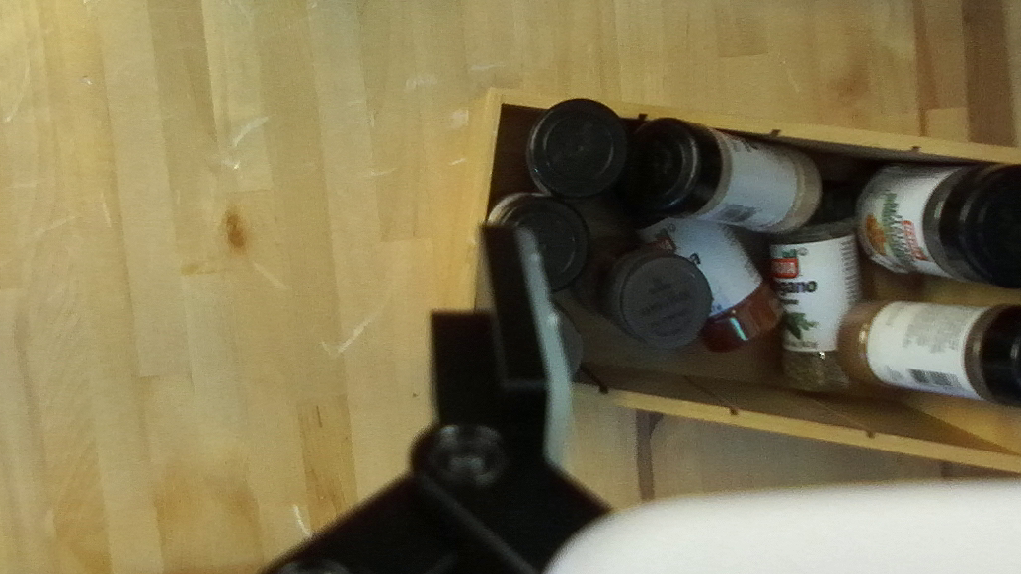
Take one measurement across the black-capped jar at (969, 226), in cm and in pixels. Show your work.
True size ≈ 5.2 cm
Opposite edges: (969, 165), (969, 281)
Size in the image = 281 − 165 = 116 px
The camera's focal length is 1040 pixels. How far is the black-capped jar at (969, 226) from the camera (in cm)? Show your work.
Distance = focal length × true size / size in the image = 1040 × 5.2 / 116 = 46.6 cm
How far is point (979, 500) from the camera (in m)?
0.092
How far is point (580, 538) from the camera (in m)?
0.093
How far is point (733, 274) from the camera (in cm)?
53.2
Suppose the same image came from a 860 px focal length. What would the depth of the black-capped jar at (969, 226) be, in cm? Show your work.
Distance = focal length × true size / size in the image = 860 × 5.2 / 116 = 38.6 cm
